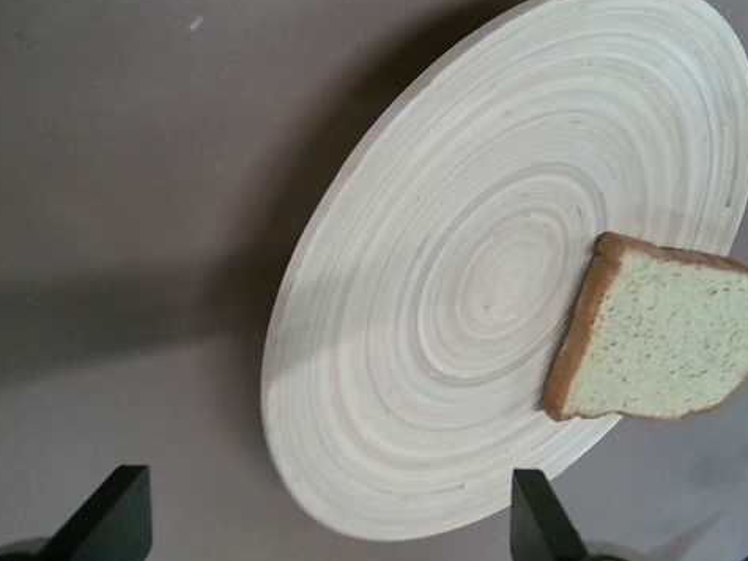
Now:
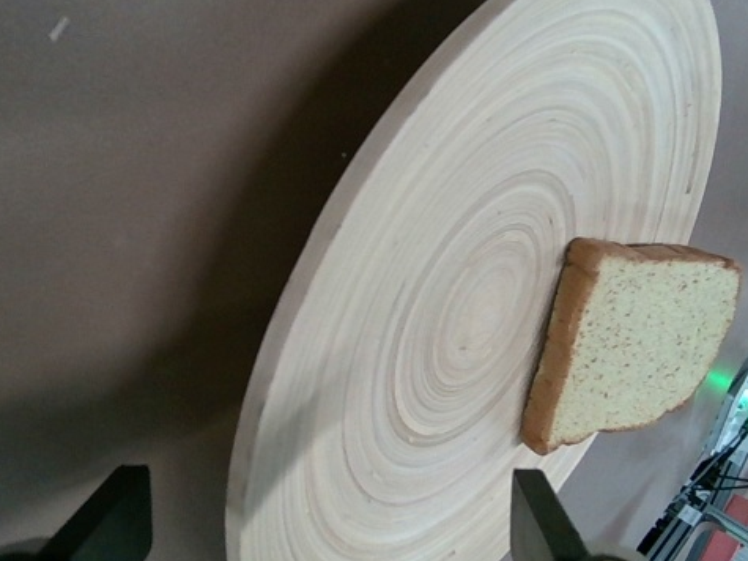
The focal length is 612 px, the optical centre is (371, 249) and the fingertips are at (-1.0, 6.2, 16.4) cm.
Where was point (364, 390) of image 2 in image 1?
[388, 315]
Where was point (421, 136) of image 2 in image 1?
[432, 114]
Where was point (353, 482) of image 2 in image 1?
[373, 390]
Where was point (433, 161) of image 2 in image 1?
[450, 137]
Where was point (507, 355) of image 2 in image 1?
[532, 325]
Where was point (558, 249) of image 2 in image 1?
[588, 239]
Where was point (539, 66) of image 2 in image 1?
[554, 74]
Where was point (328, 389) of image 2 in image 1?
[354, 300]
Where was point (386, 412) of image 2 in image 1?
[409, 342]
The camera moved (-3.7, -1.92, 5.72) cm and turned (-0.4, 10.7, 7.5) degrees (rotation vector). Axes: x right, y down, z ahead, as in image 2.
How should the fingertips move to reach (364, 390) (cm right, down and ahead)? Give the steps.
Same point in image 1: (388, 315)
Lens distortion: small
Corrected for the turn = (388, 315) rotated by (0.4, -10.7, -7.5) degrees = (282, 316)
Shift in x = 282 - 364 = -82 px
Pixels from centre = 282 - 371 = -89 px
Depth = (focal length · move right - pixels from centre · move ahead) / shift = (612 · (-3.7) - (-89) · 5.72) / (-82) = (-2264.4 - (-509.08)) / (-82) = -1755.32 / (-82) = 21.4 cm
Right of the camera = (x - centre x) · depth / focal length = (364 - 371) · 21.4 / 612 = -0.2 cm
Down from the camera = (y - centre y) · depth / focal length = (390 - 249) · 21.4 / 612 = 4.9 cm
From the fingertips = (right, down, depth) - fingertips = (-0.2, 4.9, 21.4) - (-1.0, 6.2, 16.4) = (0.8, -1.3, 5.0) cm
Between the fingers? no
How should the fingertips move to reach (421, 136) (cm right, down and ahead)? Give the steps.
Same point in image 1: (432, 114)
Lens distortion: small
Corrected for the turn = (432, 114) rotated by (0.4, -10.7, -7.5) degrees = (299, 110)
Shift in x = 299 - 421 = -122 px
Pixels from centre = 299 - 371 = -72 px
Depth = (focal length · move right - pixels from centre · move ahead) / shift = (612 · (-3.7) - (-72) · 5.72) / (-122) = (-2264.4 - (-411.84)) / (-122) = -1852.56 / (-122) = 15.2 cm
Right of the camera = (x - centre x) · depth / focal length = (421 - 371) · 15.2 / 612 = 1.2 cm
Down from the camera = (y - centre y) · depth / focal length = (136 - 249) · 15.2 / 612 = -2.8 cm
From the fingertips = (right, down, depth) - fingertips = (1.2, -2.8, 15.2) - (-1.0, 6.2, 16.4) = (2.2, -9.0, -1.2) cm
Between the fingers? no
